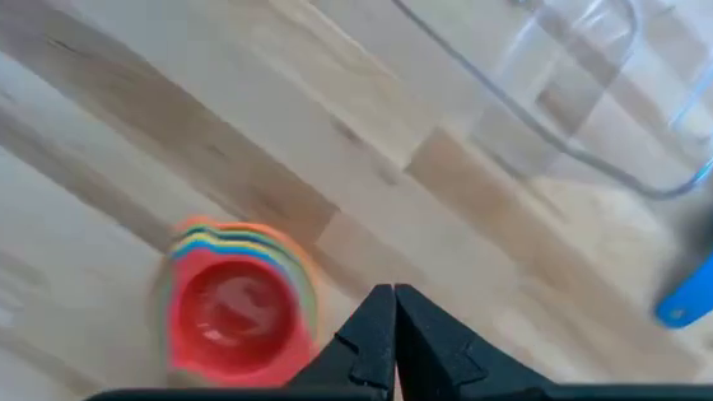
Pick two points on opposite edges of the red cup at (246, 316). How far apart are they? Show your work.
True size ≈ 6.1 cm
Opposite edges: (169, 316), (301, 316)
Apparent size = 301 - 169 = 132 px
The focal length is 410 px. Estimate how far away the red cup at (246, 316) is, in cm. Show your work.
Depth = focal length * true size / apparent size = 410 * 6.1 / 132 = 18.9 cm
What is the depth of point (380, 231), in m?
0.272
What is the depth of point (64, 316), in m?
0.245
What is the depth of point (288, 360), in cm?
19.7
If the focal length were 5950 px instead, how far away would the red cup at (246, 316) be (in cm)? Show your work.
Depth = focal length * true size / apparent size = 5950 * 6.1 / 132 = 275.0 cm
